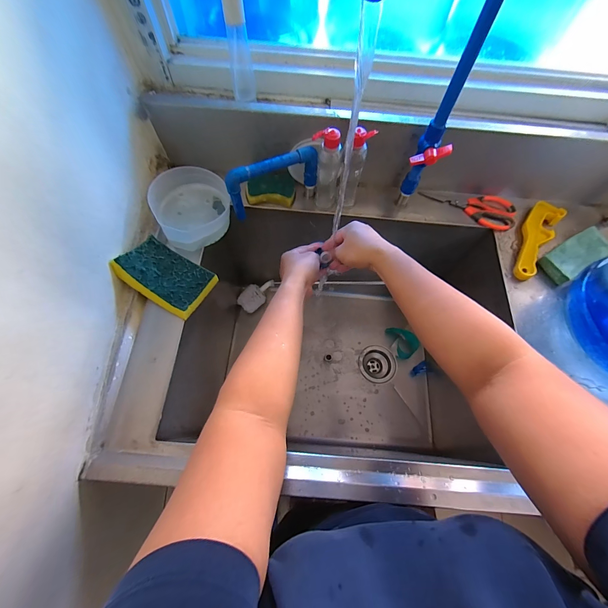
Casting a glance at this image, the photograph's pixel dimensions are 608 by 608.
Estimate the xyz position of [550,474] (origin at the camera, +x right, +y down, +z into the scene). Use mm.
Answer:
(177, 122, 205)

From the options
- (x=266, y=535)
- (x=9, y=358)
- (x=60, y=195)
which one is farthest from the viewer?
(x=60, y=195)

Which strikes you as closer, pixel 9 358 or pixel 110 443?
pixel 9 358

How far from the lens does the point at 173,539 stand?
177 mm

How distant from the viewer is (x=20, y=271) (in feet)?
1.01

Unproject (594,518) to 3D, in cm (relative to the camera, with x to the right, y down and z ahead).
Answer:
(17.8, 13.2, 17.6)

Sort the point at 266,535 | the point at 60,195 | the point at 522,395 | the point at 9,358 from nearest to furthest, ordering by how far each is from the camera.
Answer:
the point at 266,535 < the point at 522,395 < the point at 9,358 < the point at 60,195

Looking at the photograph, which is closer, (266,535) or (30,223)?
(266,535)

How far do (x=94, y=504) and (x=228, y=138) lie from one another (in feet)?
2.16

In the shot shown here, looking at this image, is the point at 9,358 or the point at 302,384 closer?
the point at 9,358

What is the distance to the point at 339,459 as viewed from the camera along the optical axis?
431 millimetres

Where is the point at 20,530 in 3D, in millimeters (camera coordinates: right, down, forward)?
(-298, 238, 302)

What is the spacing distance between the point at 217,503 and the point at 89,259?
1.278 feet

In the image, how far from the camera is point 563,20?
56.0 cm

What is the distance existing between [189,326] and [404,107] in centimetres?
58.8

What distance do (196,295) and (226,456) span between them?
0.33 meters

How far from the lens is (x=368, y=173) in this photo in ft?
2.16

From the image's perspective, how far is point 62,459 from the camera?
1.171 feet

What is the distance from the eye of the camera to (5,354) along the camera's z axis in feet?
0.95

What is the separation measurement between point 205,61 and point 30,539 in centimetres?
75.3

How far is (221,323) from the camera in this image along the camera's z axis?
0.86m

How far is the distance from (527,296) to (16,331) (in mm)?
781

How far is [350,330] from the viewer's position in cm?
92.1
